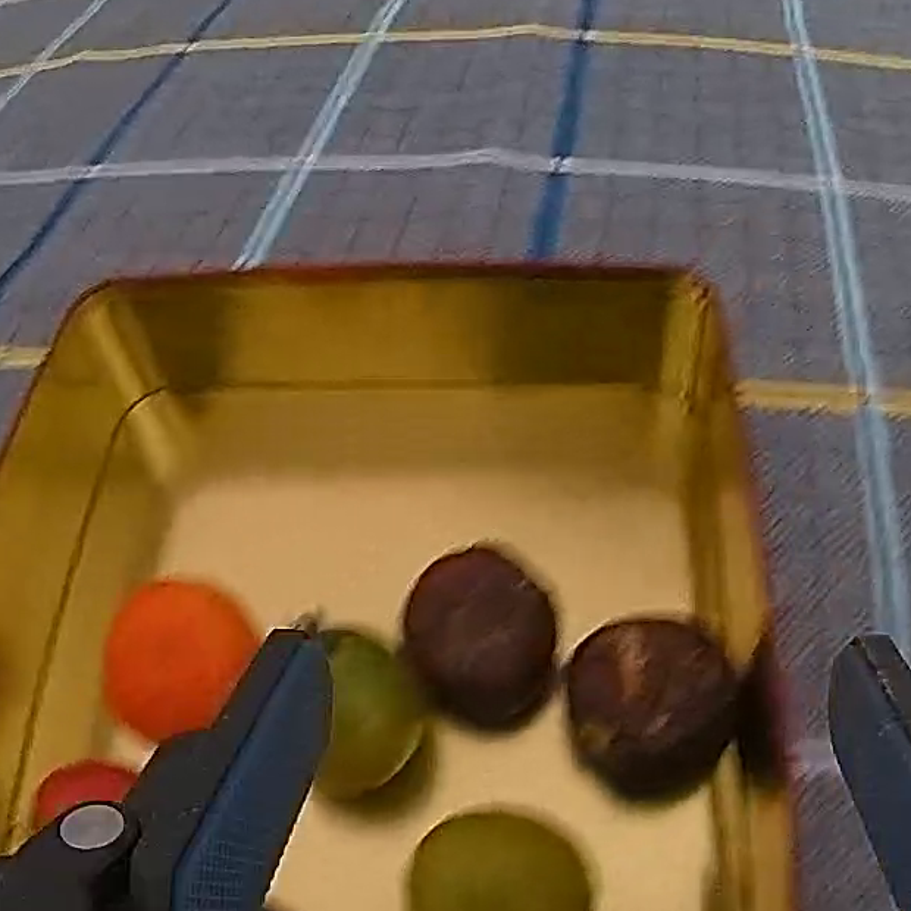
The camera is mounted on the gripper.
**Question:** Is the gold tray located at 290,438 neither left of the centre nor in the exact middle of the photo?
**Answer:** No.

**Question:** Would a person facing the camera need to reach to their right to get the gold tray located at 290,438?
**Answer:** Yes.

